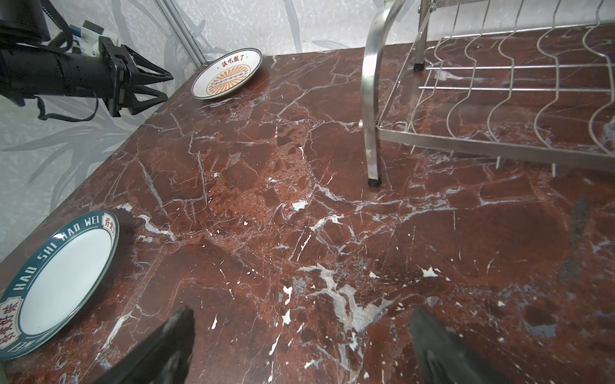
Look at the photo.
Q: how much further forward from the jaw tips to the teal-lettered plate at (59, 285)
[inches] No need to be exact. Digits only.
A: 7
Q: Compute the distance along the gripper's forward axis from the finger tips to the dish rack at (371, 99). [inches] No need to be exact. Digits only.
A: 5
Q: Which way must you shift to be aligned with the teal-lettered plate at (59, 285): left or right?
A: left
